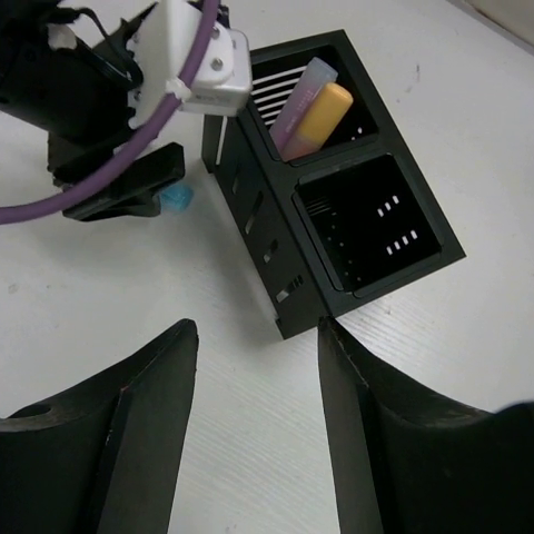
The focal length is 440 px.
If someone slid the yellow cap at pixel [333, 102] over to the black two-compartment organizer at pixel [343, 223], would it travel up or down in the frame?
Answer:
down
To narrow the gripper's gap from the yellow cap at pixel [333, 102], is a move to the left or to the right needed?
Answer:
right
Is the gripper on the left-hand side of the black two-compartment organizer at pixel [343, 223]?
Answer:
yes
